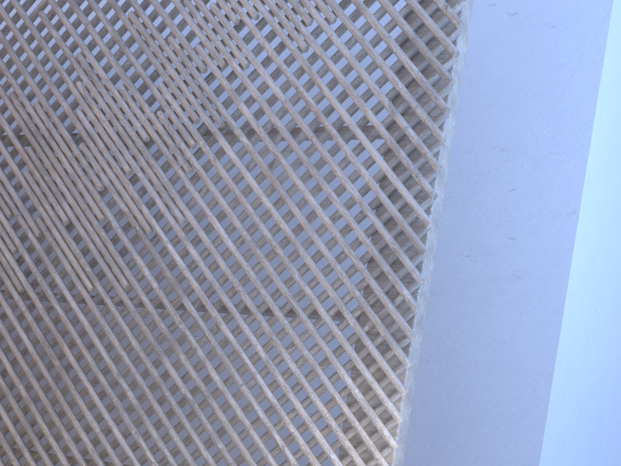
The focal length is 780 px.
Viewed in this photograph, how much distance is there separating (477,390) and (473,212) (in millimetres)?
941

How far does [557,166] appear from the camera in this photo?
13.9 ft

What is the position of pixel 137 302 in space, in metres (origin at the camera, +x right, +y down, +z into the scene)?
(-0.81, 0.32, 3.87)

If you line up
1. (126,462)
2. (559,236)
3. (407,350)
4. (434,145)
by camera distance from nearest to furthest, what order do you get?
(407,350) < (434,145) < (559,236) < (126,462)

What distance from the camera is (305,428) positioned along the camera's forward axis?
3294 mm

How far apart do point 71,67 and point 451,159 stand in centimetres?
194

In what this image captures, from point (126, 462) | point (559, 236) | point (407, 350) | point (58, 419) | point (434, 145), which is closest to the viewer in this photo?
point (407, 350)

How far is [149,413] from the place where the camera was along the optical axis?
3634 millimetres

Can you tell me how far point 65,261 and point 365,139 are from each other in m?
1.56

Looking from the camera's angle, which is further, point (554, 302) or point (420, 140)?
point (554, 302)

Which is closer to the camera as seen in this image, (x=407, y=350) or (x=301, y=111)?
(x=407, y=350)

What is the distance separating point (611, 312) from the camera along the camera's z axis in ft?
16.2

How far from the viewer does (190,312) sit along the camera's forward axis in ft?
12.0

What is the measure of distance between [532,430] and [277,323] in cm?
169

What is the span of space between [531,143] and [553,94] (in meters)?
0.25

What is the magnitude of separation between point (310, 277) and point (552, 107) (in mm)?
1538

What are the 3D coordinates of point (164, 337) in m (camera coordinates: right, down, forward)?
(-0.68, 0.46, 3.73)

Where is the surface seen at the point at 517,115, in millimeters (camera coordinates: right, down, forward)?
(1068, -566, 4448)

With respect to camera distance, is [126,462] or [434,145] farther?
[126,462]

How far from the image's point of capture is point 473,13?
15.7 ft

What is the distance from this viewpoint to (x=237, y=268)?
12.1 feet

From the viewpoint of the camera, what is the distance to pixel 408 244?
339cm

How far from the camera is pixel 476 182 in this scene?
14.5 ft
